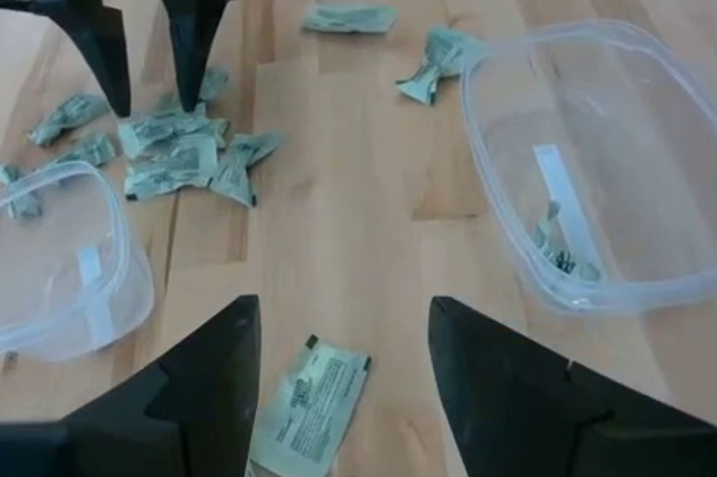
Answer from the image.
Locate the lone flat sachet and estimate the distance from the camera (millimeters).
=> 315,403, 222 mm
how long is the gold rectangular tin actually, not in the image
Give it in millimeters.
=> not in frame
